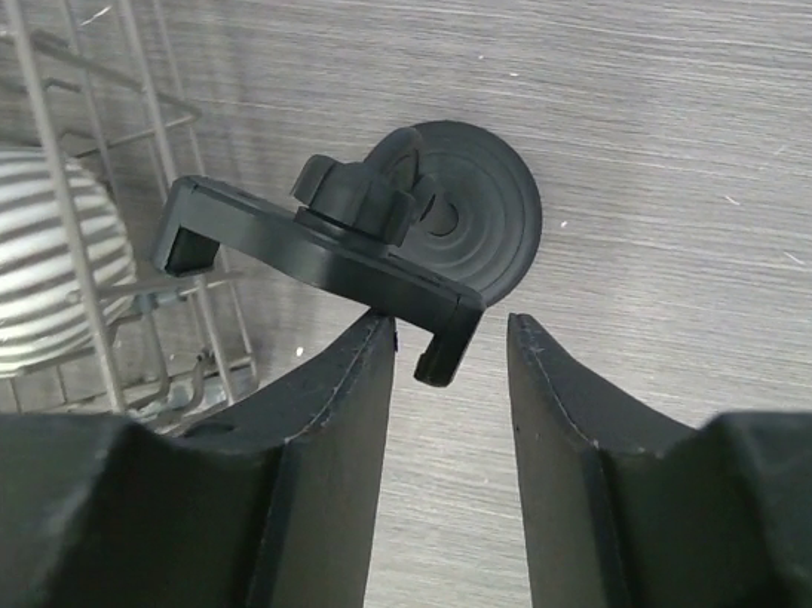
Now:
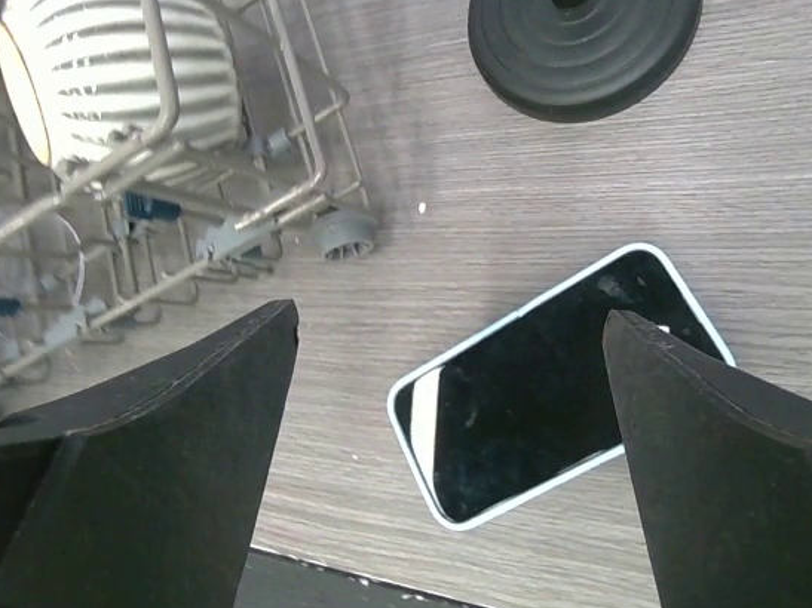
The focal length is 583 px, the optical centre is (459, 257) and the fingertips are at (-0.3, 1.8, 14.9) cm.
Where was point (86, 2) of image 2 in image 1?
out of view
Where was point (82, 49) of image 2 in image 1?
out of view
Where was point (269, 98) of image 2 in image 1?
[143, 205]
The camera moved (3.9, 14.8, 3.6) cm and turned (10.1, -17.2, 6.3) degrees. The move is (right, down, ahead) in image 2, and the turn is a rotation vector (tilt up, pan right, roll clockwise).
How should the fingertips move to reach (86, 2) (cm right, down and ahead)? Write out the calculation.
Same point in image 1: out of view, so can't triangulate
Depth ≈ 22.1 cm
Right of the camera ≈ -14.3 cm
Down from the camera ≈ -9.8 cm
Offset = (right, down, depth) − fingertips = (-14.3, -9.8, 22.1) − (-0.3, 1.8, 14.9) = (-14.0, -11.6, 7.2) cm
Between the fingers? no
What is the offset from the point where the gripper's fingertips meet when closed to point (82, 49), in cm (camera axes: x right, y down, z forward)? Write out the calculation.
Same point in image 1: out of view, so can't triangulate
Depth ≈ 21.7 cm
Right of the camera ≈ -14.2 cm
Down from the camera ≈ -7.8 cm
Offset = (right, down, depth) − fingertips = (-14.2, -7.8, 21.7) − (-0.3, 1.8, 14.9) = (-13.9, -9.6, 6.8) cm
Between the fingers? no
